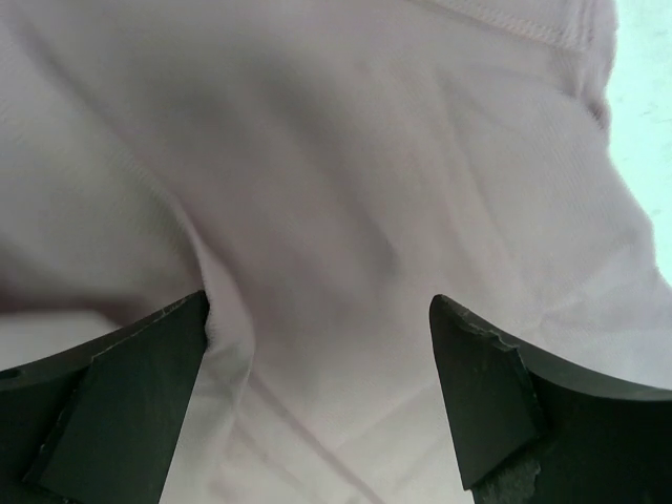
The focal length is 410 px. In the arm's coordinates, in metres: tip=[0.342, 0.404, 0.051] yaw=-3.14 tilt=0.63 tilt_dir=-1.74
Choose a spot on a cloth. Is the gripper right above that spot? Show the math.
Cloth: at (337, 163)
Spot straight below the gripper: (313, 278)
Offset right in the image ≈ 0.009 m
Offset up in the image ≈ 0.049 m
Image right, in the arm's axes = (cos(yaw), sin(yaw)) = (cos(-3.14), sin(-3.14)) = (-1.000, -0.002)
Image up, in the arm's axes = (-sin(yaw), cos(yaw)) = (0.002, -1.000)
Move = offset right * image right + offset up * image up = 0.009 * (-1.000, -0.002) + 0.049 * (0.002, -1.000) = (-0.009, -0.049) m
New position = tip + move = (0.342, 0.404) + (-0.009, -0.049) = (0.333, 0.355) m
Length of the move = sqrt((-0.009)^2 + (-0.049)^2) = 0.050 m
Lined up (within 0.02 m)? 0.050 >= 0.02, so no
